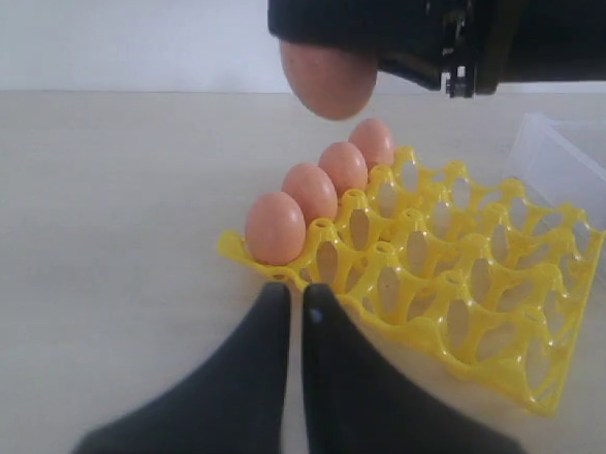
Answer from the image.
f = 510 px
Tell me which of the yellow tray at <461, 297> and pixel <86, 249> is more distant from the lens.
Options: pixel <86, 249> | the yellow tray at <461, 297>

pixel <86, 249>

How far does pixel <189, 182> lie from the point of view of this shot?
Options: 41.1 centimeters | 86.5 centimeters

41.1 centimeters

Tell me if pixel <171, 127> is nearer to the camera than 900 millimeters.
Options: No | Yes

Yes

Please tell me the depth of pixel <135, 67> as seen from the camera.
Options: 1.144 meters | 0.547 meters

0.547 meters

